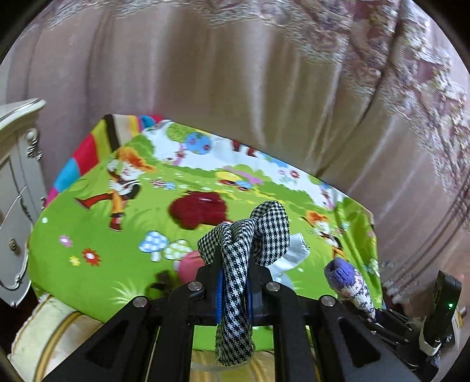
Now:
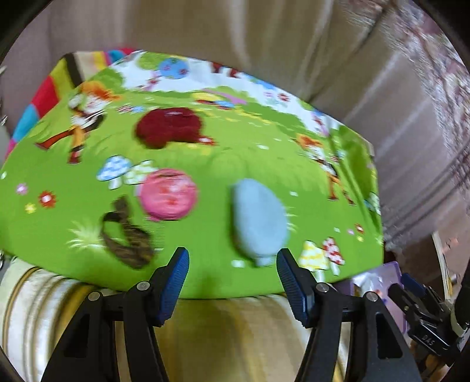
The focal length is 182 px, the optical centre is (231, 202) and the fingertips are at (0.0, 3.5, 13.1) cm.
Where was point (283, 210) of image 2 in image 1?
[292, 284]
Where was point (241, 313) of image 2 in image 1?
[257, 361]
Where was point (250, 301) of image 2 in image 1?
[264, 353]
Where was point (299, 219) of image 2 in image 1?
[305, 290]
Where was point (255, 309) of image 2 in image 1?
[267, 358]
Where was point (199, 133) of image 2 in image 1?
[226, 218]
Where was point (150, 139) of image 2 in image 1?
[185, 220]
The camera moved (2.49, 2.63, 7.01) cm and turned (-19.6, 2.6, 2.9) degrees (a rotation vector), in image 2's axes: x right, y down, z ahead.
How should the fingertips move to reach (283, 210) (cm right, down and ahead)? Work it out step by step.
In image 1: (292, 284)
Lens distortion: too large to triangulate
Estimated depth ~ 25.3 cm
Right of the camera ~ 7.4 cm
Down from the camera ~ 1.1 cm
Offset = (right, down, depth) - fingertips = (7.4, 1.1, 25.3) - (0.0, 3.5, 13.1) = (7.4, -2.4, 12.2) cm
Between the fingers? no
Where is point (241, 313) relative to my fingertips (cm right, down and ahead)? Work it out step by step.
In image 1: (257, 361)
Lens distortion: too large to triangulate
Estimated depth ~ 15.5 cm
Right of the camera ~ 1.0 cm
Down from the camera ~ 10.9 cm
Offset = (right, down, depth) - fingertips = (1.0, 10.9, 15.5) - (0.0, 3.5, 13.1) = (1.0, 7.4, 2.4) cm
Between the fingers? no
